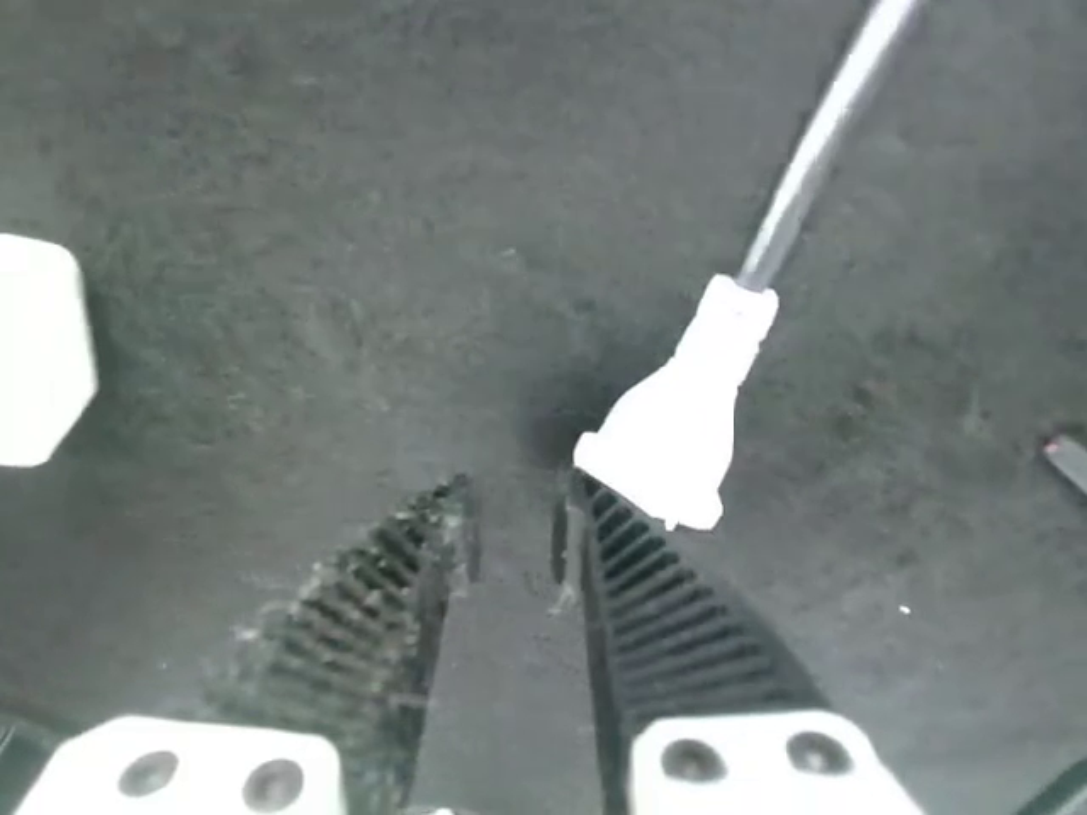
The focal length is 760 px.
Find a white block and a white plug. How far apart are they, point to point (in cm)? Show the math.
White block: pixel (34, 348), depth ≈ 11.0 cm
White plug: pixel (688, 416), depth ≈ 11.9 cm
Difference in the image plane ≈ 9.5 cm
Depth difference = 11.9 - 11.0 = 0.9 cm
Straight-line distance = sqrt(difference in the image plane^2 + depth difference^2) = sqrt(9.5^2 + 0.9^2) = 9.5 cm
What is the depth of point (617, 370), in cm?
11.8
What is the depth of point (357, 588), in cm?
9.8
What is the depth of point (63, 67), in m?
0.096
